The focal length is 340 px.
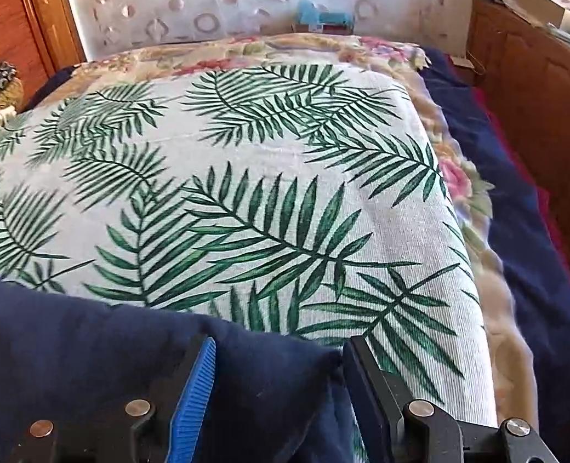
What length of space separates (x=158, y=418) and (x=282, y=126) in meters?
0.23

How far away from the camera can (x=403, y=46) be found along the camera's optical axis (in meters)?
1.12

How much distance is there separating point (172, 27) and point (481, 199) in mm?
1947

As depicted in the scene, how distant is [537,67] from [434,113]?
2.681 feet

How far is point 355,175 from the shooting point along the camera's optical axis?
21.5 centimetres

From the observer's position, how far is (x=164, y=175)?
9.15 inches

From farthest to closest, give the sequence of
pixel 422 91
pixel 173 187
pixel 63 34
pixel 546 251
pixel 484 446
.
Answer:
pixel 63 34, pixel 422 91, pixel 546 251, pixel 173 187, pixel 484 446

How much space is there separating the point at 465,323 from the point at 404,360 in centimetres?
3.7

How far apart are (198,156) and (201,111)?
7.2 cm

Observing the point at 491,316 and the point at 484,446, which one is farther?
the point at 491,316

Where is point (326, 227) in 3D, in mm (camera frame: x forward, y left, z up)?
(187, -23, 2)

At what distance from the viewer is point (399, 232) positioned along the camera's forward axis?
182 mm

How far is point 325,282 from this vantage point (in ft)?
0.54

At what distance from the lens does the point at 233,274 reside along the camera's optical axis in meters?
0.17

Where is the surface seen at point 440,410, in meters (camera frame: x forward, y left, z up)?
(0.072, -0.040, -0.044)

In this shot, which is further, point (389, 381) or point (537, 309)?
point (537, 309)

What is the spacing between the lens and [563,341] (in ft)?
1.19

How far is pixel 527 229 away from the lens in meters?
0.52

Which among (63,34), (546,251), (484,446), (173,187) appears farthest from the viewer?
(63,34)

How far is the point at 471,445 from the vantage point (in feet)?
0.21

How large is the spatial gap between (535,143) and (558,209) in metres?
0.31

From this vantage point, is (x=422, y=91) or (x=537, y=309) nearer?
(x=537, y=309)

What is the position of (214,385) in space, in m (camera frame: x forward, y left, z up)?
(0.113, 0.026, -0.056)
